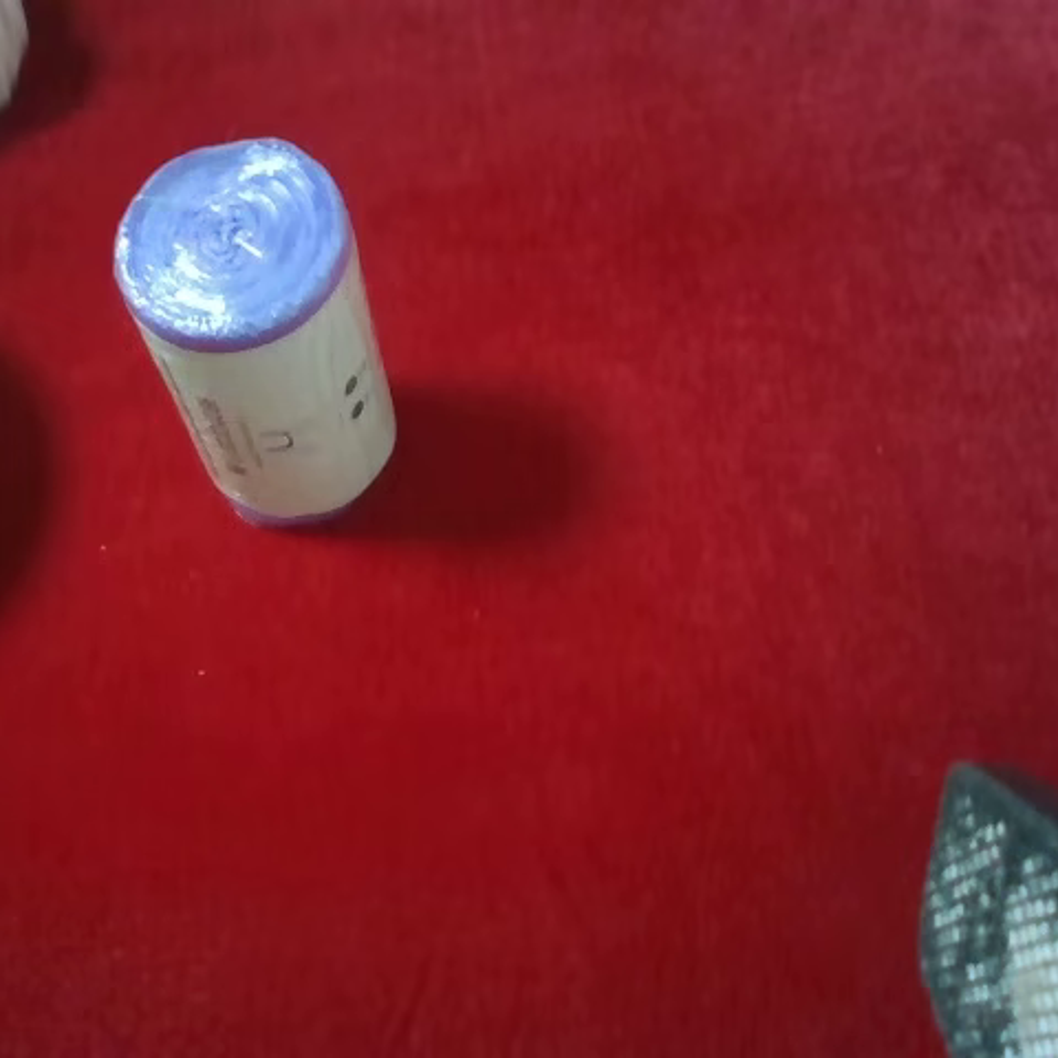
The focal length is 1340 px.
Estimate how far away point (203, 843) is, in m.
0.40
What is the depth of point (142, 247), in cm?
35.3
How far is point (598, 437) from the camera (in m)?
0.45
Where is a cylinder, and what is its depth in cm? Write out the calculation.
Location: (236, 243)
Endpoints: (153, 361), (367, 307)
Apparent span = √((367 - 153)² + (361 - 307)²) = 221 px
True span ≈ 6.1 cm
Distance from the camera = focal length × true span / apparent span = 1340 × 6.1 / 221 = 37.0 cm
